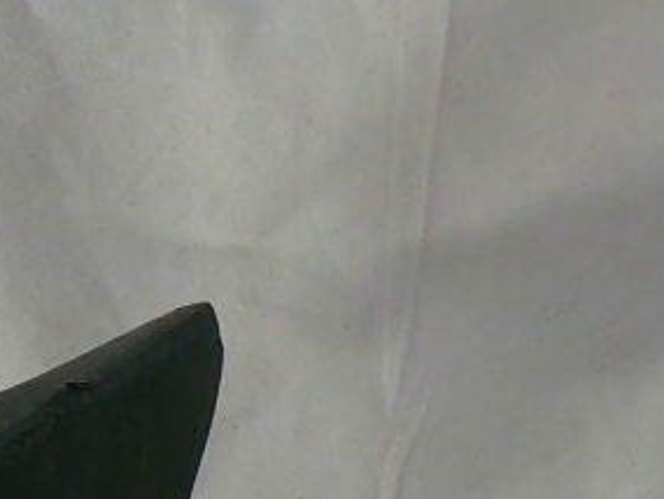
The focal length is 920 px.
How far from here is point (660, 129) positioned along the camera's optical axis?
205mm

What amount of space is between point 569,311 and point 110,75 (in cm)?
13.3

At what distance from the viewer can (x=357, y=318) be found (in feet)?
0.776

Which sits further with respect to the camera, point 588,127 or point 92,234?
point 92,234

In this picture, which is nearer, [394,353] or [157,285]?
[394,353]

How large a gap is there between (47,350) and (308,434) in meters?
0.076

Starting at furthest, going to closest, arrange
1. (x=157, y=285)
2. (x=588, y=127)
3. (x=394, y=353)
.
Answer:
(x=157, y=285), (x=394, y=353), (x=588, y=127)

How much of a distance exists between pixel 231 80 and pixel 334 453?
3.90 inches

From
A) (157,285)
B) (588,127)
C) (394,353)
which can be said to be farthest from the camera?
(157,285)

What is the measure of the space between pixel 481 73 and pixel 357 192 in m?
0.043

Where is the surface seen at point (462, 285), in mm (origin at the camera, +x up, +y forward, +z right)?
(-9, 227, 33)

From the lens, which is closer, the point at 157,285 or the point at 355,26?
the point at 355,26

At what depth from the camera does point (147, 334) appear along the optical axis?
135mm

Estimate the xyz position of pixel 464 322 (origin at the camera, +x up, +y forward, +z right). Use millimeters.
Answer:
(-18, 228, 33)

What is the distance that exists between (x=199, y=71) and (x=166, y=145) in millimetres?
21

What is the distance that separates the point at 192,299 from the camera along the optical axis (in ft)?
0.830

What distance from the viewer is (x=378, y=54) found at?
0.225 meters

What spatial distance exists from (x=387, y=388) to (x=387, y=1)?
0.096m

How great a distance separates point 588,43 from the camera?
8.21 inches

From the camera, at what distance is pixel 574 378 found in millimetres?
221

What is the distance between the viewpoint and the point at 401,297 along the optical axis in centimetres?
23.2

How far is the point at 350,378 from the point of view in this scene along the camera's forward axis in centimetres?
23.9

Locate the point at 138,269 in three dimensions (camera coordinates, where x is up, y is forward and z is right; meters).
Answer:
(-0.005, 0.256, -0.050)
